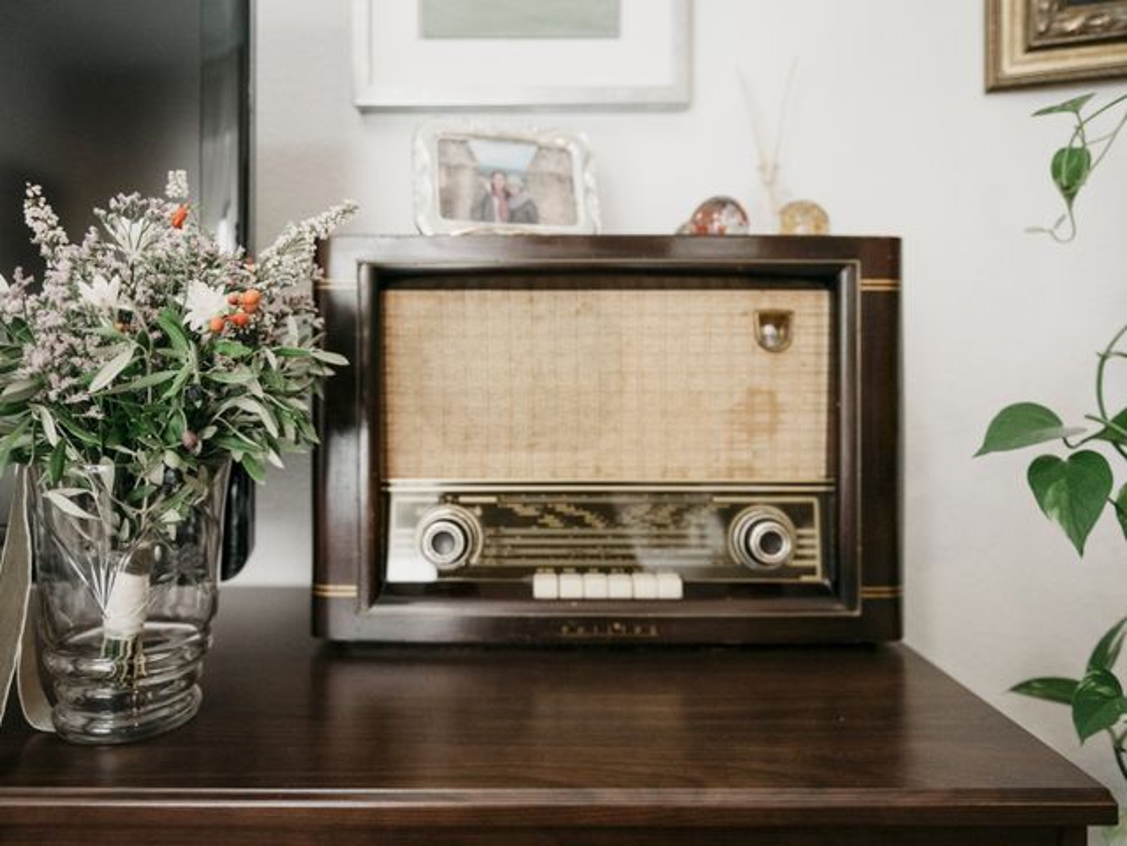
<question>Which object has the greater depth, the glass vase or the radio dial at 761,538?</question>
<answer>The radio dial is the farther one.</answer>
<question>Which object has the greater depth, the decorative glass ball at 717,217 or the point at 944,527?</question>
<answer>The point at 944,527 is the farther one.</answer>
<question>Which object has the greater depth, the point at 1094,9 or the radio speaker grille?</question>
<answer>The point at 1094,9 is the farther one.</answer>
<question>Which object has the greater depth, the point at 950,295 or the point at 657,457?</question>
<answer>The point at 950,295 is the farther one.</answer>
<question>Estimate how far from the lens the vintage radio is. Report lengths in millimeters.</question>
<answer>The vintage radio sits about 873 millimeters away.</answer>
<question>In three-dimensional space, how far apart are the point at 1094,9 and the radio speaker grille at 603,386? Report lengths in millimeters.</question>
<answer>Roughly 730 millimeters in a straight line.</answer>
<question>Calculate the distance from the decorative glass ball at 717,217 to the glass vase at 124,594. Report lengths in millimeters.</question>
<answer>roughly 621 millimeters</answer>
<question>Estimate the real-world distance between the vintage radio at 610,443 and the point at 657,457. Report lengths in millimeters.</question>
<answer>Roughly 45 millimeters.</answer>
